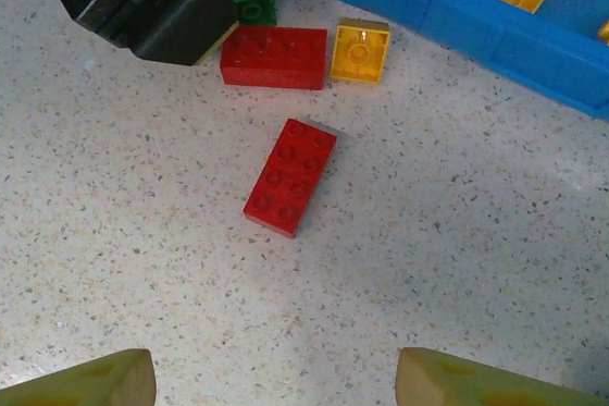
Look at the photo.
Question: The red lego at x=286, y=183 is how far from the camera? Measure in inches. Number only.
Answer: 9.6

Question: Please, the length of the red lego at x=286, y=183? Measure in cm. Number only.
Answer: 6.5

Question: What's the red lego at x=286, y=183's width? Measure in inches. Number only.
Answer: 1.2

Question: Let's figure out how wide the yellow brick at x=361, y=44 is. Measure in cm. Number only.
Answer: 3.2

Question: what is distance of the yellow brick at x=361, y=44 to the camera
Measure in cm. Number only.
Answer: 25.7

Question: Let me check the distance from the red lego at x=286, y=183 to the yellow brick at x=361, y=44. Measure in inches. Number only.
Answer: 3.8

